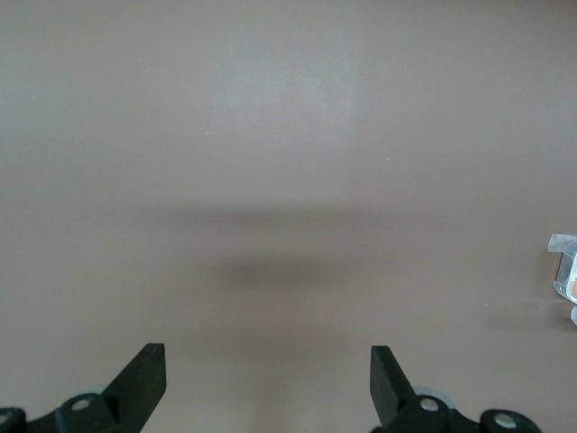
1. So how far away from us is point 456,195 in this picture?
The scene depth at point 456,195 is 0.553 metres.
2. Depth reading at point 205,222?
Point 205,222 sits 0.552 metres from the camera.
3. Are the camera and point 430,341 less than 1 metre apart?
yes
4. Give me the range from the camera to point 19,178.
The scene depth at point 19,178 is 0.530 metres.
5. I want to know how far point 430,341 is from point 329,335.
From point 430,341 to point 329,335 it is 0.178 metres.
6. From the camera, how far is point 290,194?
The distance from the camera to point 290,194 comes out to 0.546 metres.
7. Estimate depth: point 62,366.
The picture puts point 62,366 at a depth of 0.598 metres.
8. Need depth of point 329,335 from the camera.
From where the picture was taken, point 329,335 is about 0.598 metres away.
